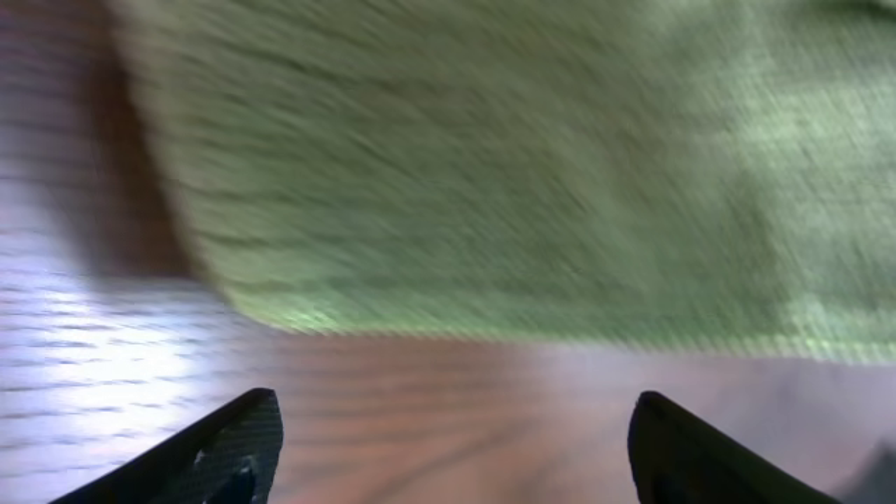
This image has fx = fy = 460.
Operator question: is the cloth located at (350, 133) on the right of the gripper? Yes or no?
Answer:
no
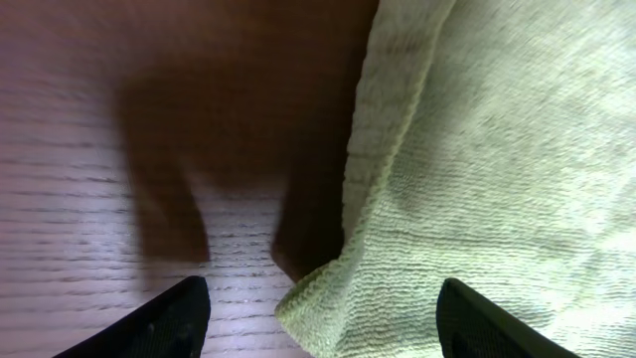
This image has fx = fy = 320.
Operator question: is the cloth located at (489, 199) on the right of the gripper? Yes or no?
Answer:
yes
